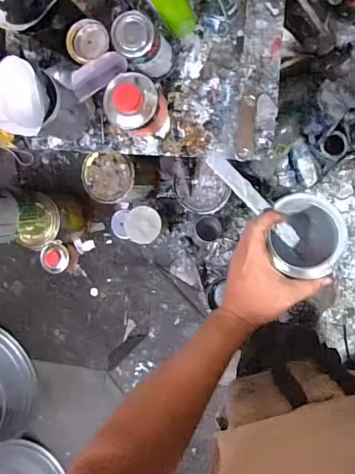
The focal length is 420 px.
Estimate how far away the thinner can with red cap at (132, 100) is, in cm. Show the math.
Opposite edges: (102, 104), (167, 103)
Actual size ≈ 11.9 cm
Size in the image = √((167 - 102)² + (104 - 103)²) = 65 px
Distance from the camera = focal length × actual size / size in the image = 420 × 11.9 / 65 = 76.9 cm
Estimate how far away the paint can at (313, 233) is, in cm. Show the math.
Opposite edges: (306, 192), (306, 280)
Actual size ≈ 12.4 cm
Size in the image = 280 - 192 = 88 px
Distance from the camera = focal length × actual size / size in the image = 420 × 12.4 / 88 = 59.2 cm
